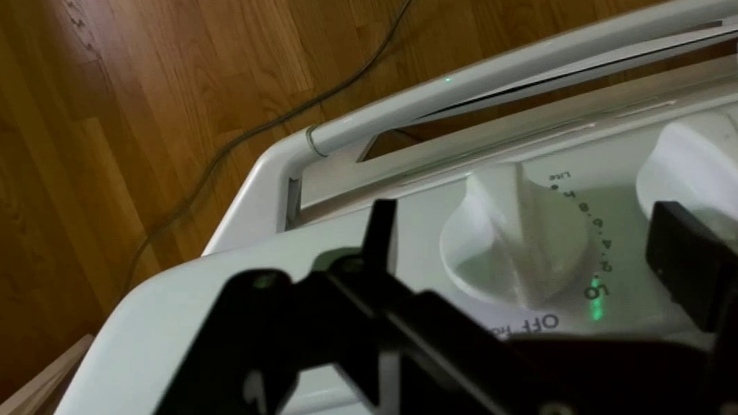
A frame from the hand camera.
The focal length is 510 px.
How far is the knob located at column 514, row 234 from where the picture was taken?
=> About 15.6 cm.
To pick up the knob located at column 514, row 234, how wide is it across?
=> About 4.6 cm.
